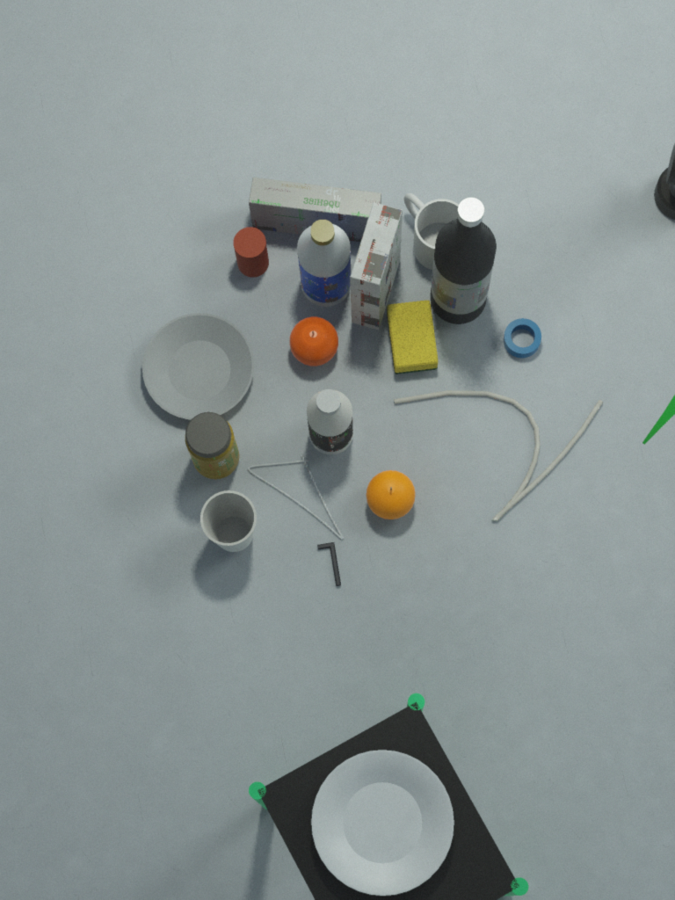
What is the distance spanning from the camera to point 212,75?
237.4 centimetres

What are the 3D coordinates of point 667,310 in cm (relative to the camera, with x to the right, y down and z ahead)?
(44.2, -18.7, 227.2)

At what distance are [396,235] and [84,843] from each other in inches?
33.71

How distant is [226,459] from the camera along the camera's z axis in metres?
2.147

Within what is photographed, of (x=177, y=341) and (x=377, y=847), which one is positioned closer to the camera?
(x=377, y=847)

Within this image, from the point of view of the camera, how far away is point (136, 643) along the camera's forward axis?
7.121 feet

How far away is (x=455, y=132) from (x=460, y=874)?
1.029 m

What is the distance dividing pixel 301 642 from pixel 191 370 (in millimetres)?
393

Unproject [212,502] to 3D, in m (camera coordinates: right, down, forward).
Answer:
(-0.157, 0.066, 2.131)

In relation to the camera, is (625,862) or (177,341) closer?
(625,862)

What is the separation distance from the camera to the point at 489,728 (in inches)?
84.05

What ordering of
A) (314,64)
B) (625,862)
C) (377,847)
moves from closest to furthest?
(377,847) → (625,862) → (314,64)

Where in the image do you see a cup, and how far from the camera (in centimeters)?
(228, 520), 220.5 centimeters

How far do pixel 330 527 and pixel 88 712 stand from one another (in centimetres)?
38.7

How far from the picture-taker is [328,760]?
1.885 meters

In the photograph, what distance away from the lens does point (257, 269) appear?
227.0 cm

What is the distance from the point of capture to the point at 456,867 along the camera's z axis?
1.853m

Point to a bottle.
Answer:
(324,264)

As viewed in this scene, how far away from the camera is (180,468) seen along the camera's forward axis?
222.9 cm
